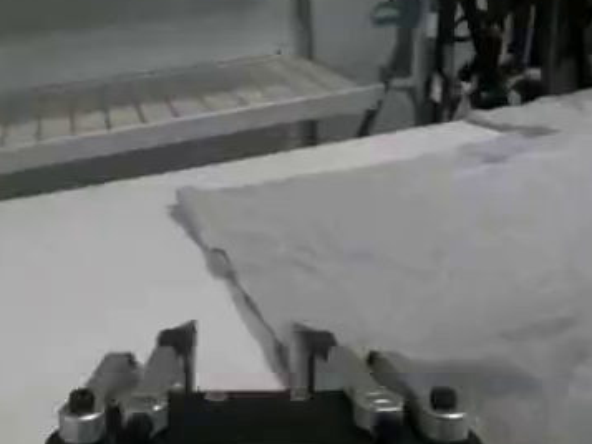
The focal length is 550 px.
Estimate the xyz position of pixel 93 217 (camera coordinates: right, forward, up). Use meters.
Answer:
(-0.166, 0.432, 0.003)

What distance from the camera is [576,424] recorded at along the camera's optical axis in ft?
0.81

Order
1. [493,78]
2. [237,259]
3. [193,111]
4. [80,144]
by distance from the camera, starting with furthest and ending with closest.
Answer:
[493,78]
[193,111]
[80,144]
[237,259]

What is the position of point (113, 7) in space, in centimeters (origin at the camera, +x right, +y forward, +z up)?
(-38.2, 109.4, 45.2)

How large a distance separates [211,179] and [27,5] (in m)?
0.81

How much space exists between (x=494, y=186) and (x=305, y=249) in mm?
180

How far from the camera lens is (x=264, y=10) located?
1.23 meters

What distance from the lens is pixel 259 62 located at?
48.99 inches

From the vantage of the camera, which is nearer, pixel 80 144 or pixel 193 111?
pixel 80 144

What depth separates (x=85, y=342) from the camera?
0.966ft

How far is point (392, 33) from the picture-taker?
1310mm

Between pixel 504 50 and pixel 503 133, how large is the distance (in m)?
0.76

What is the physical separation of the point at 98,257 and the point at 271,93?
684 mm

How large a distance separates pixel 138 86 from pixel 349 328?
3.093 ft

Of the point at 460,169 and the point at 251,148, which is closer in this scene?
the point at 460,169

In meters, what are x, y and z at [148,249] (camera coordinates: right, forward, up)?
(-0.107, 0.387, -0.020)

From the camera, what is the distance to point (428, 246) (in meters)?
0.38

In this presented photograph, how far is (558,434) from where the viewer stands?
24.4 cm

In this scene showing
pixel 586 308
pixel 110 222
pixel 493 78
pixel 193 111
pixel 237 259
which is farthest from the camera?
pixel 493 78

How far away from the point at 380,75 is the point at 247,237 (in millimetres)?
1043

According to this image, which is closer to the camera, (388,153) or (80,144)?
(388,153)

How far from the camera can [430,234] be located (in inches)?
15.66

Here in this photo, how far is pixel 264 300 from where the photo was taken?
0.33m
